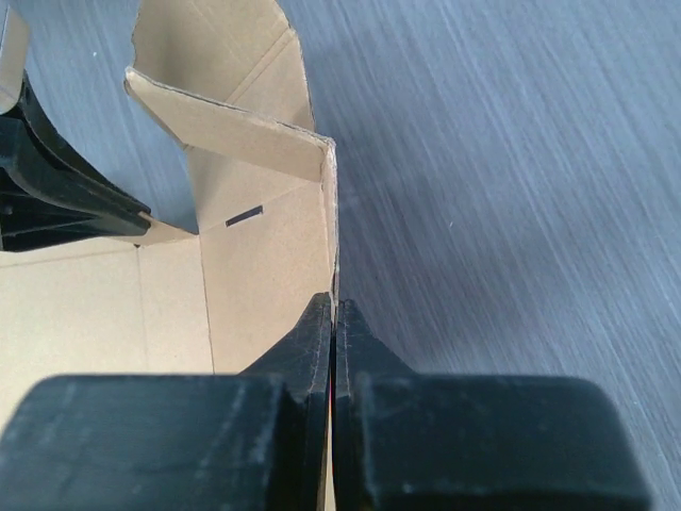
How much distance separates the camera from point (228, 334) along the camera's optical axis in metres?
0.292

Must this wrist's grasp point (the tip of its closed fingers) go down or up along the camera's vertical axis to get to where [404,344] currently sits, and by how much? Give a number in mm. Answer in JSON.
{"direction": "down", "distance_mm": 44}

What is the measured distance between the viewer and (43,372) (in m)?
0.335

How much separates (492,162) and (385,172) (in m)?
0.073

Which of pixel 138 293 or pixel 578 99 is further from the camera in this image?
pixel 138 293

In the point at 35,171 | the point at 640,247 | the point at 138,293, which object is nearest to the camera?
the point at 35,171

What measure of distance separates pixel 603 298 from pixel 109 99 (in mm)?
407

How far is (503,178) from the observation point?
28.0cm

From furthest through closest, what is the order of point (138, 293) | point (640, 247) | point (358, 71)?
point (138, 293), point (358, 71), point (640, 247)

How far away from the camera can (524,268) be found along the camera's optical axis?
10.86 inches

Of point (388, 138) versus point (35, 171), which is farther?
point (388, 138)

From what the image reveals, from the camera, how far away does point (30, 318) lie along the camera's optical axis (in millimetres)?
334

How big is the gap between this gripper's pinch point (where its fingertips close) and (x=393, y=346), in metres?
0.155

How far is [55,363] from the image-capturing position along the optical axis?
0.334 metres

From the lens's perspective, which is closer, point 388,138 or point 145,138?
point 388,138

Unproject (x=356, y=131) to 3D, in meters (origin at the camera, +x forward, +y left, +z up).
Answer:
(0.303, -0.011, 0.090)

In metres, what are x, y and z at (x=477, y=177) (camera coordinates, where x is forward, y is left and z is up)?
(0.284, -0.092, 0.053)

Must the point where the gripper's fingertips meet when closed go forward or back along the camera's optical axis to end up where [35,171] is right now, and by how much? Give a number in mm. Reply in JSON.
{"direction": "forward", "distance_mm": 36}

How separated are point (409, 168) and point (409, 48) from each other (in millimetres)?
87

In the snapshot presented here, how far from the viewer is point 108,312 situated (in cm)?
32.9

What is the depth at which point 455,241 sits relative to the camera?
0.286 m

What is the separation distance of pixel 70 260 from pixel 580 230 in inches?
15.02

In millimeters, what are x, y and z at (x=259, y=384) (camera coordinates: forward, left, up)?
(36, 7, -11)

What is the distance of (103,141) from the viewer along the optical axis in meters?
0.348

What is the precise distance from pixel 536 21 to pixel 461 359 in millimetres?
234

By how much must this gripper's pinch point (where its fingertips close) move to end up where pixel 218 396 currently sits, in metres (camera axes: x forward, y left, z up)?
(-0.116, 0.007, 0.007)
